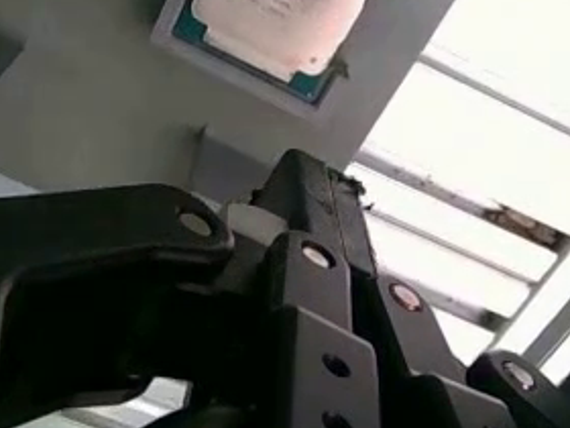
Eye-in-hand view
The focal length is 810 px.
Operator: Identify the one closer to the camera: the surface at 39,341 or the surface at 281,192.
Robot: surface at 39,341
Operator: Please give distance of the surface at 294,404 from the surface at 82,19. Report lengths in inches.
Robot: 7.5
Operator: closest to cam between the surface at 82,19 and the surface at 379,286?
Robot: surface at 379,286
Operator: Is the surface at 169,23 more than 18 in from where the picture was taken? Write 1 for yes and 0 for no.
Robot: 0
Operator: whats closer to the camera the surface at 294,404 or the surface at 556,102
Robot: surface at 294,404
